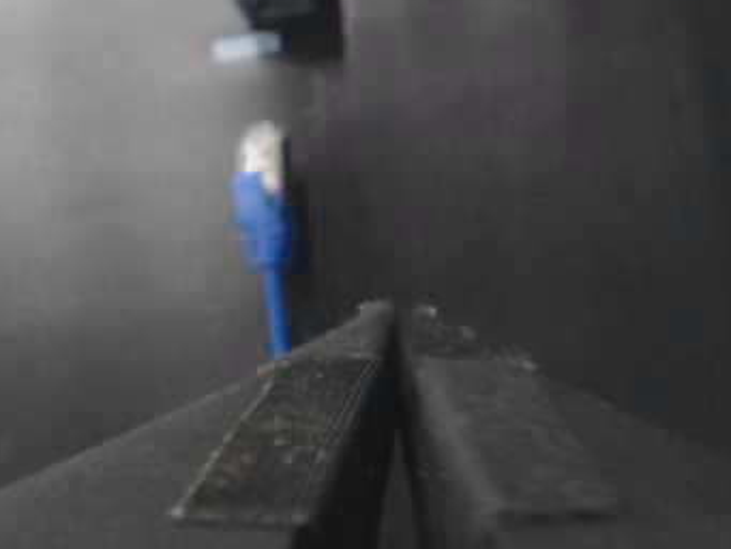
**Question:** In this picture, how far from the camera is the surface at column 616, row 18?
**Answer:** approximately 360 millimetres

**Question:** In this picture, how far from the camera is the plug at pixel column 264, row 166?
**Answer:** approximately 348 millimetres

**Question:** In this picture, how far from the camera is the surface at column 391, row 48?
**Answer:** approximately 364 millimetres

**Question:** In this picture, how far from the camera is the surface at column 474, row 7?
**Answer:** approximately 365 millimetres

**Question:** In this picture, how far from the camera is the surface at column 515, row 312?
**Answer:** approximately 341 millimetres

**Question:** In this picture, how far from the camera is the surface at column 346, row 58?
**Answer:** approximately 364 millimetres

